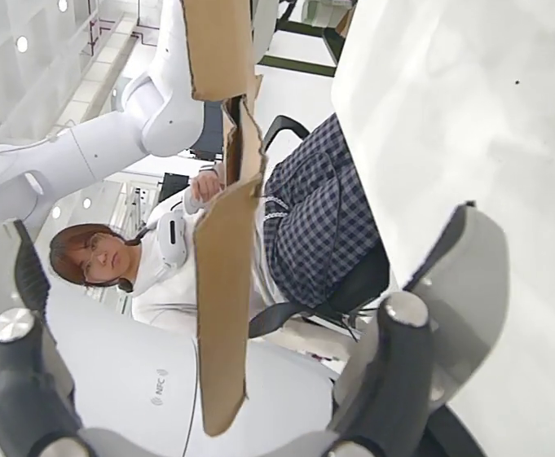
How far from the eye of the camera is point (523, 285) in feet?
0.903

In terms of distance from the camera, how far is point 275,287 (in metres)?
0.874

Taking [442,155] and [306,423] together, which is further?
[306,423]

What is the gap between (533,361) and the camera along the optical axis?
263 millimetres

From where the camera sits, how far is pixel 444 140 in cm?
37.0

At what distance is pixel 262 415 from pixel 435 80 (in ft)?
1.304

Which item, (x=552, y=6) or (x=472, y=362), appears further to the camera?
(x=552, y=6)

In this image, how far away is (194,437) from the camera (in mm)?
401

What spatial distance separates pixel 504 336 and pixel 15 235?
12.05 inches

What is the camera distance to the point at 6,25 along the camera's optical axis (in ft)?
13.929

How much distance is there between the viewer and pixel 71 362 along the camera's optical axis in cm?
37.6

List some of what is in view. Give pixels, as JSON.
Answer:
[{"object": "carton", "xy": [220, 277]}]

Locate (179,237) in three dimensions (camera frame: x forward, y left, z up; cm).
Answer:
(99.5, 26.1, -2.1)

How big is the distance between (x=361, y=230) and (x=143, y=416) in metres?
0.458

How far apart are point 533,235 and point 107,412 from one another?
15.53 inches

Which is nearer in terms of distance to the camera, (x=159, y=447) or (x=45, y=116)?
(x=159, y=447)

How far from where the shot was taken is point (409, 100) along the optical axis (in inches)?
17.10

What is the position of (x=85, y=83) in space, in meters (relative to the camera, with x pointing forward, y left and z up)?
(5.772, 3.122, 2.360)
